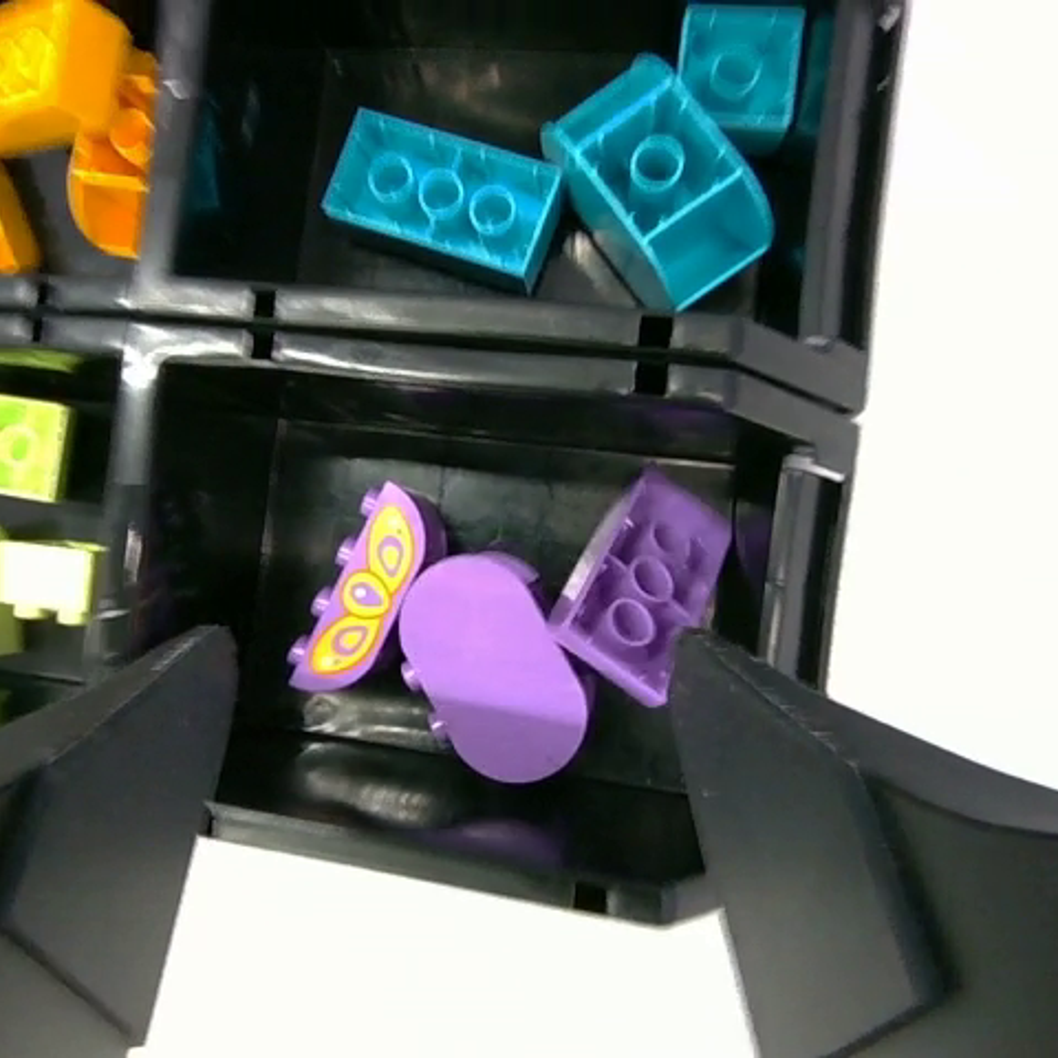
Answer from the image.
Does the purple brick located at (642, 583) measure less than 93 mm from side to side? Yes or no?
Answer: Yes
